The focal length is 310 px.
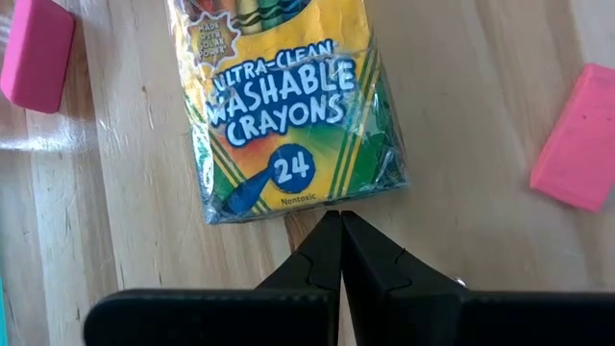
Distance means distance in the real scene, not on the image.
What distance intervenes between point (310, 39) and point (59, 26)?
0.141 m

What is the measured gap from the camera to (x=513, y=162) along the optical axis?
0.372 ft

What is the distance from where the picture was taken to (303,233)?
0.128 m

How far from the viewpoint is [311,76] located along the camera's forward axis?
101mm

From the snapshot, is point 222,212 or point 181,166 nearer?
point 222,212

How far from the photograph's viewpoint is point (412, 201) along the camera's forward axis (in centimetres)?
12.0

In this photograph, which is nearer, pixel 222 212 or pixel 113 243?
pixel 222 212

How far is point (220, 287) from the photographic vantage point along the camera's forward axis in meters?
0.134

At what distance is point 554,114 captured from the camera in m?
0.112

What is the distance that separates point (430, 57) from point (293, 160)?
0.234 ft

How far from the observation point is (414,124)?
122mm

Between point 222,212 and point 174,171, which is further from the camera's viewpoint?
point 174,171

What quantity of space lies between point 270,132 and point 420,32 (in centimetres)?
7.5

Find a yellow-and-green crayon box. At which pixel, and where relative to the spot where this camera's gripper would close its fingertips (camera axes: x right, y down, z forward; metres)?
[289,107], offset (-0.017, -0.042, -0.007)

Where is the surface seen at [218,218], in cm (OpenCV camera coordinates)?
(-3.2, 1.5, 10.8)

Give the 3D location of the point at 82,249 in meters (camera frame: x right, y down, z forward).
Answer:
(-0.112, 0.036, 0.152)

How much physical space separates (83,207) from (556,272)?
205 millimetres

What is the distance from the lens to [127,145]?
0.151m
